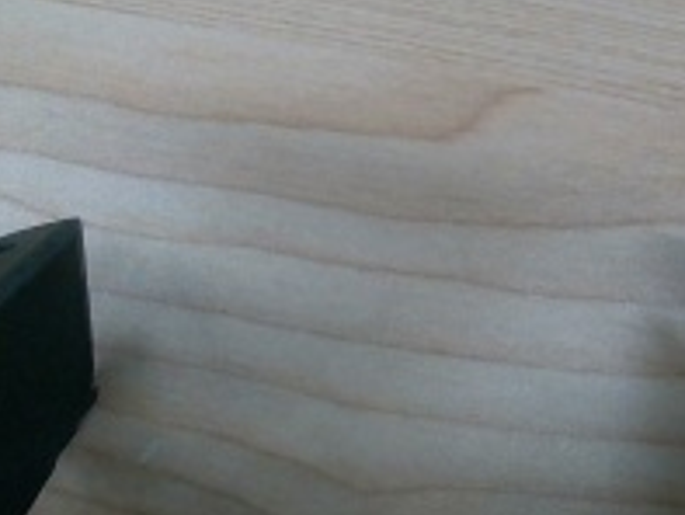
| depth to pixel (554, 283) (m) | 0.11 |
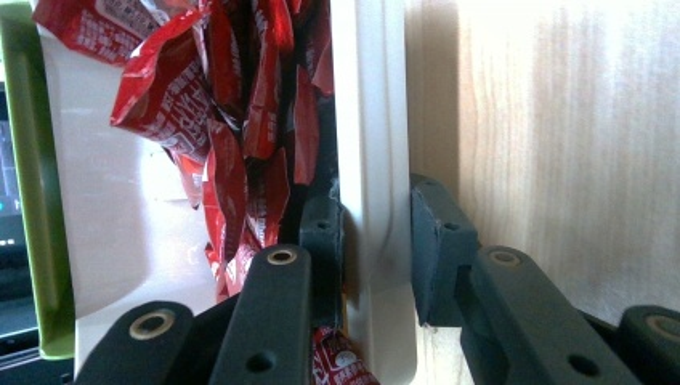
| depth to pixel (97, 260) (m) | 0.17 |
